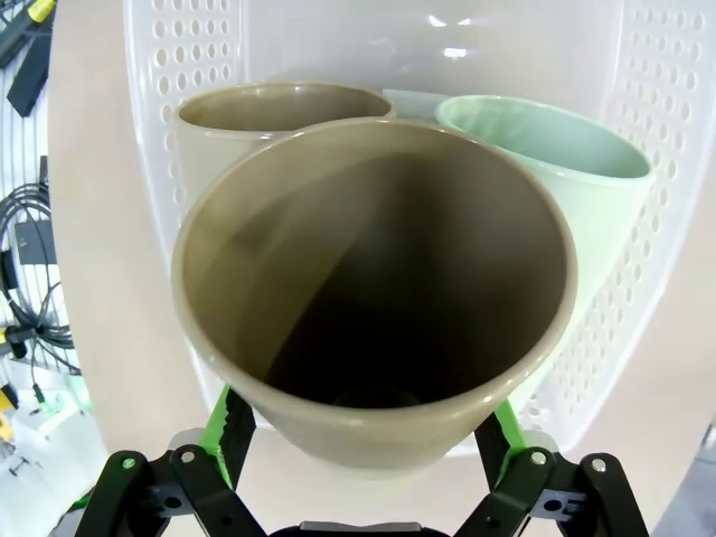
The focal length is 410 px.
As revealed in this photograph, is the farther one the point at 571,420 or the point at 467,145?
the point at 571,420

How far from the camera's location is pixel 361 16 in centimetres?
20.9

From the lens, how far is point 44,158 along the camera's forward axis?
0.386 meters

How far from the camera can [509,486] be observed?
0.286ft

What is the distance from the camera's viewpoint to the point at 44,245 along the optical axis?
42.1 cm

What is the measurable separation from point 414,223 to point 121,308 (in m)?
0.260

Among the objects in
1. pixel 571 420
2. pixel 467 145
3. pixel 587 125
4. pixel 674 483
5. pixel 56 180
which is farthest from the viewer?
pixel 674 483

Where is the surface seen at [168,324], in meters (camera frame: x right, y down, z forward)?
(-0.143, 0.032, 0.282)

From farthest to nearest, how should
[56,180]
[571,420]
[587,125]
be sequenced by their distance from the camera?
[56,180]
[571,420]
[587,125]

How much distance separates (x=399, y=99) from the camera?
22.1 centimetres

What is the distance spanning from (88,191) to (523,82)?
313 millimetres

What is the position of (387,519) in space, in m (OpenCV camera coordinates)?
(0.026, 0.210, 0.319)

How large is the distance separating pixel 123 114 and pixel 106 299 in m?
0.144

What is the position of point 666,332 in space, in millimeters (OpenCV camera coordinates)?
(233, 38, 245)

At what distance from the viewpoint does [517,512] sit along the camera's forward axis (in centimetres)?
7.8

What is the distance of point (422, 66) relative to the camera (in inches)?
8.47

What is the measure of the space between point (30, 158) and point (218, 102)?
1.551 ft

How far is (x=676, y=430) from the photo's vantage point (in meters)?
0.268

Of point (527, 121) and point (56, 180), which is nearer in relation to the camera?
point (527, 121)

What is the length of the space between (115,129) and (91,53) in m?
0.073

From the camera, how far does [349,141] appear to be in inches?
4.32

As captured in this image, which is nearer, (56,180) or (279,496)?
(56,180)
